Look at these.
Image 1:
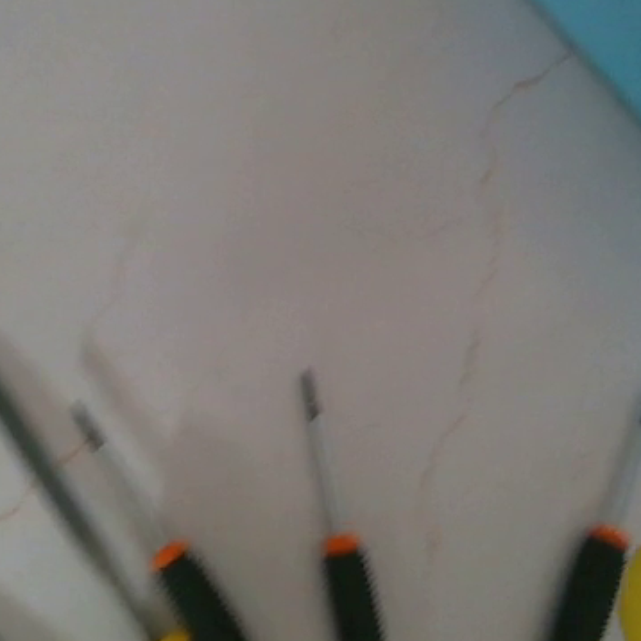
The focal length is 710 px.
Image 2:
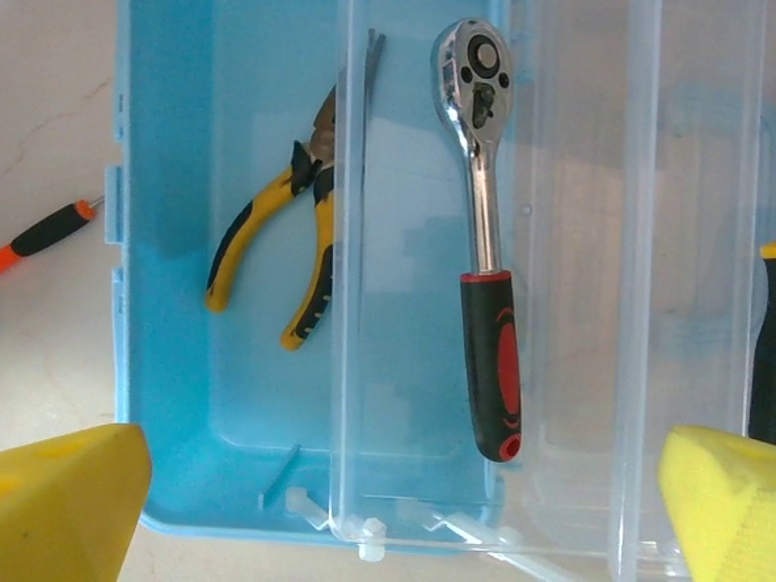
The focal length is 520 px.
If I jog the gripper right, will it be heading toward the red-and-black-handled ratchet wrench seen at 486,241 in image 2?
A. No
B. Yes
B
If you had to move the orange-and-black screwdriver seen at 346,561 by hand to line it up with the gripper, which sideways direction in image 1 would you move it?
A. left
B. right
A
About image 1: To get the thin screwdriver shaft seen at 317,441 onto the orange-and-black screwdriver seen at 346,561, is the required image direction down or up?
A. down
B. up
A
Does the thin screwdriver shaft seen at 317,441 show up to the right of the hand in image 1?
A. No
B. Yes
B
